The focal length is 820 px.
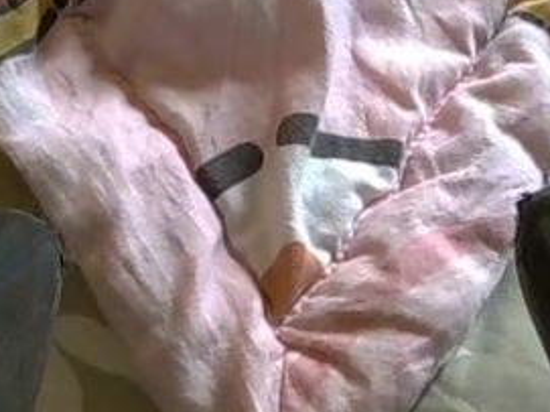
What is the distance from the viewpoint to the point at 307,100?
25.9 centimetres

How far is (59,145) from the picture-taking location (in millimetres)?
242

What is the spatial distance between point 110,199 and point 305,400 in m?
0.08

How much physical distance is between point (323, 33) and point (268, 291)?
0.09 meters

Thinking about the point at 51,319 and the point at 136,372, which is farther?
the point at 136,372

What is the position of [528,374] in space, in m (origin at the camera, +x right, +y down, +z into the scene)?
(0.074, 0.050, 0.237)

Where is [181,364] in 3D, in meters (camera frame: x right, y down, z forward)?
(-0.027, 0.045, 0.230)

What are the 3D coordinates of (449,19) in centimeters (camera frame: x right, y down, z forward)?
(6.3, -6.8, 29.8)

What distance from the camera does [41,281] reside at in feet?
0.31

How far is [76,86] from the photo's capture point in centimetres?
25.4

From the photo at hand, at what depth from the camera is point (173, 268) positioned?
0.776ft

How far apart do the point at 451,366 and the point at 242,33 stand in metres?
0.12

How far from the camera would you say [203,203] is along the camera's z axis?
248 mm

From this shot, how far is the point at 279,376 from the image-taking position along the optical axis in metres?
0.23

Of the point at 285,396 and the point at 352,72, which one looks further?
the point at 352,72

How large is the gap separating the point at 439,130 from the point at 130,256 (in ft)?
0.36

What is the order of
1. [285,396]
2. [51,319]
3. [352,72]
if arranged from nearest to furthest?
[51,319] → [285,396] → [352,72]

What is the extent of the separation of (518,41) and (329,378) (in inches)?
5.79

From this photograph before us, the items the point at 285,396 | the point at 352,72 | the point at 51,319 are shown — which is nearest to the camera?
the point at 51,319

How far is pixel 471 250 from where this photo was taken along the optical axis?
0.818ft

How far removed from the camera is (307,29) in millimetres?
261

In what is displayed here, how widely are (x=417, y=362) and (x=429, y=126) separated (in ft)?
0.28
